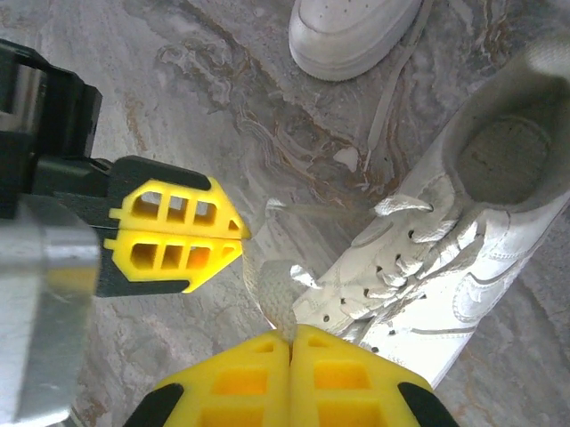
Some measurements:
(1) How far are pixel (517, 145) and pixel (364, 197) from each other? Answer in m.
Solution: Approximately 0.107 metres.
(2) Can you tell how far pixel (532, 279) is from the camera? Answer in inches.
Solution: Approximately 9.2 inches.
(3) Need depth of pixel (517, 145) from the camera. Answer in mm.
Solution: Approximately 229 millimetres.
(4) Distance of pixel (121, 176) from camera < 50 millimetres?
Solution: No.
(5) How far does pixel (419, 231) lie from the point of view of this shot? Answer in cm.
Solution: Approximately 15.9 centimetres.
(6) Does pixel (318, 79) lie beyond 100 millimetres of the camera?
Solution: Yes.
